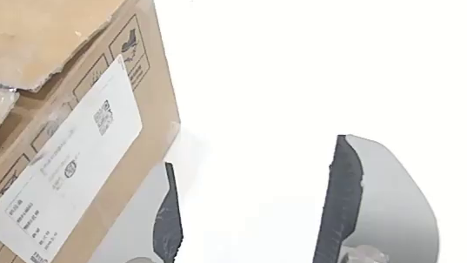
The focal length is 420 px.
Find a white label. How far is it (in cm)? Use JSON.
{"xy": [35, 216], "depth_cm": 23.9}
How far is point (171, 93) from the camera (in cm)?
35.5
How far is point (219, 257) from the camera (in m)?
0.343
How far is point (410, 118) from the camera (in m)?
0.419
